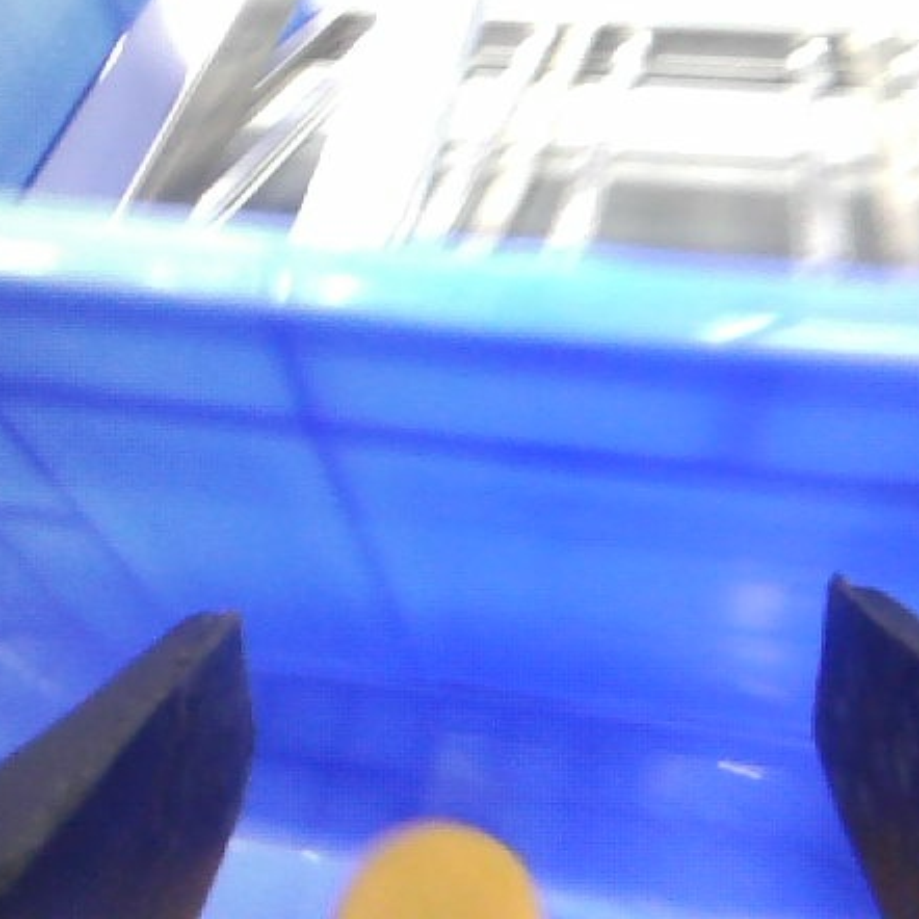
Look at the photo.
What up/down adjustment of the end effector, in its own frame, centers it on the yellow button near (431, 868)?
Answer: 7.6 centimeters down
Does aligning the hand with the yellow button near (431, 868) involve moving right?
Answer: Nope
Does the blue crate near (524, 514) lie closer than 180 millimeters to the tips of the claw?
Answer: Yep
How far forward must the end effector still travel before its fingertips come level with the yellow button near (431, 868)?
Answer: Approx. 4.8 centimeters
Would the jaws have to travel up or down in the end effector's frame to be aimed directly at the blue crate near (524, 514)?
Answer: Down
